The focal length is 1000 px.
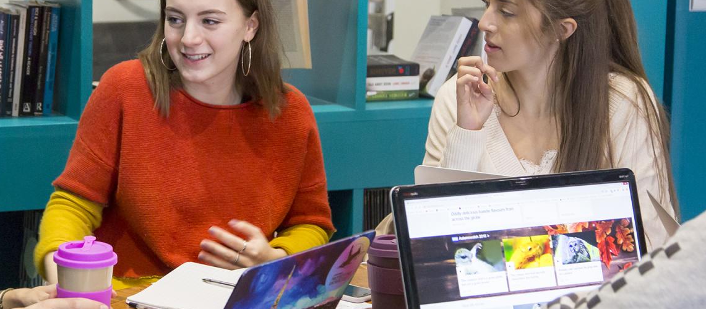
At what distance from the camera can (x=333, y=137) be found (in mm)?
2872

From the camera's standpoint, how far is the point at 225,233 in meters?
1.91

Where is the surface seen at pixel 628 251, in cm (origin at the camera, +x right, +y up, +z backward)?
(40, -14, -146)

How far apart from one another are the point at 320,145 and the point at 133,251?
0.48 m

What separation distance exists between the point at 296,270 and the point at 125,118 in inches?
37.4

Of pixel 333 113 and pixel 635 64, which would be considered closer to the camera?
pixel 635 64

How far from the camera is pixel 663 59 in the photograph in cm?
332

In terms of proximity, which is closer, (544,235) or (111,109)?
(544,235)

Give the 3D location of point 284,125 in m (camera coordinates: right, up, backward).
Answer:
(-0.15, 0.06, -2.21)

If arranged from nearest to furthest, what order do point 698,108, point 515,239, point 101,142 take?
1. point 515,239
2. point 101,142
3. point 698,108

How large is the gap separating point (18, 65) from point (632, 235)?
1799 mm

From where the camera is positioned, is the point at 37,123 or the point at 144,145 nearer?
the point at 144,145

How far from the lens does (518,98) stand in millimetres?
2254

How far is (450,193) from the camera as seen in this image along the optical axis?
1.34 meters

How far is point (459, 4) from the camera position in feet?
13.2

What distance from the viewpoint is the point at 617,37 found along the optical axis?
7.45ft

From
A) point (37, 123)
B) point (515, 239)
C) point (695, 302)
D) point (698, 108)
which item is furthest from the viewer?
point (698, 108)

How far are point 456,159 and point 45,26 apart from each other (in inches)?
48.7

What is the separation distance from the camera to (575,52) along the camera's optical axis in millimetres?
2209

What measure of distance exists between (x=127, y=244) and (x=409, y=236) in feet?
3.29

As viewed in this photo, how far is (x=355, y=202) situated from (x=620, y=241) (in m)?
1.54

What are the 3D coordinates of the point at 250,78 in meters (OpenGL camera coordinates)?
(-0.23, 0.17, -2.23)

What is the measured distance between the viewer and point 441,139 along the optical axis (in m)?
2.27
